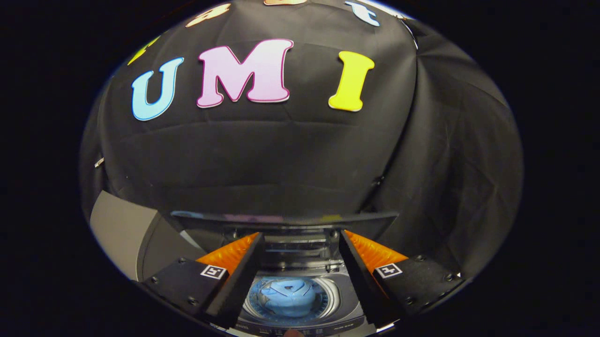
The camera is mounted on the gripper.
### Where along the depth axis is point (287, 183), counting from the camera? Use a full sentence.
From where the picture was taken, point (287, 183) is about 0.728 meters away.

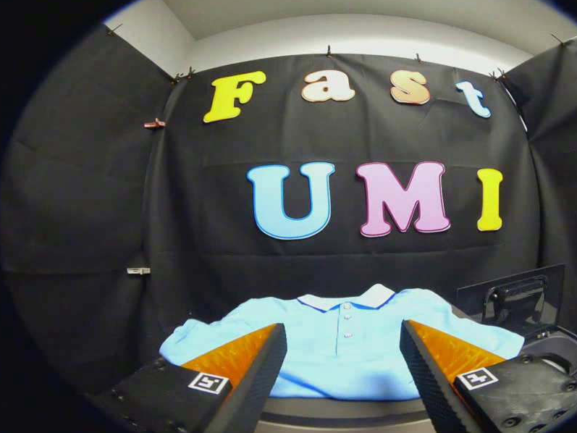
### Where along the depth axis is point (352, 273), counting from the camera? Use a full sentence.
From where the picture was taken, point (352, 273) is about 0.792 meters away.

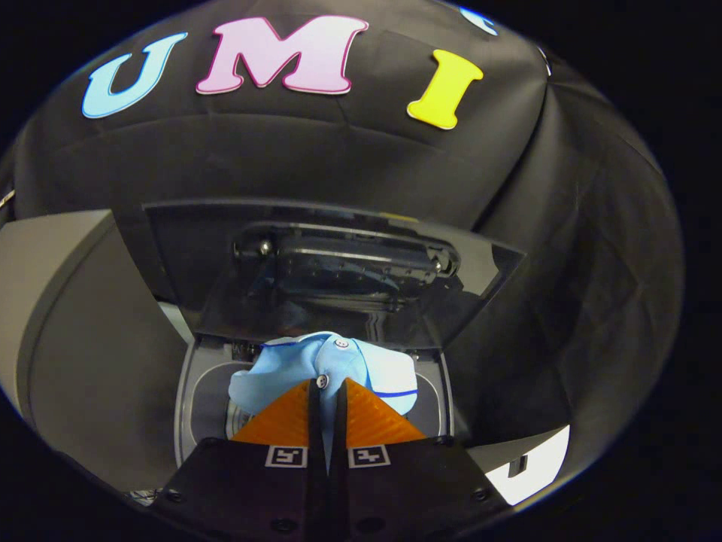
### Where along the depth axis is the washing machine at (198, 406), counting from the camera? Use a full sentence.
From where the picture was taken, the washing machine at (198, 406) is about 0.191 meters away.

